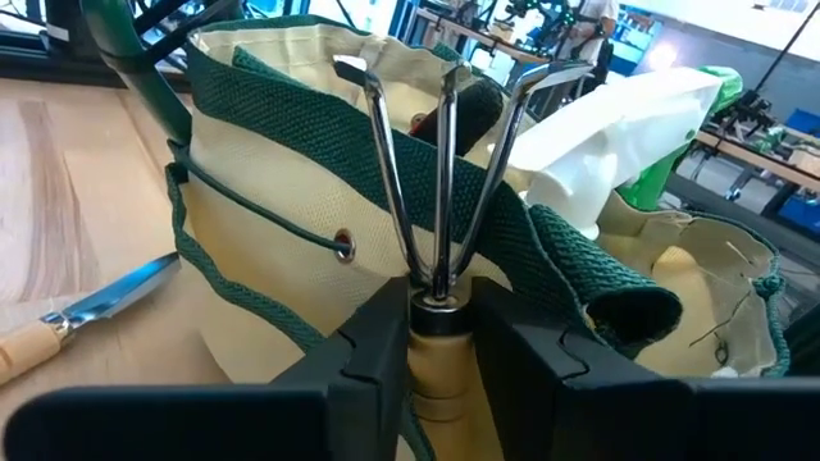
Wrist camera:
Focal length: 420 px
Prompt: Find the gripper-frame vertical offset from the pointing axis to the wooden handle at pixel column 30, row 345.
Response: 43 mm down

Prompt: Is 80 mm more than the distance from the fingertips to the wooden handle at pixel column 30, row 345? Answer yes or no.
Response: no

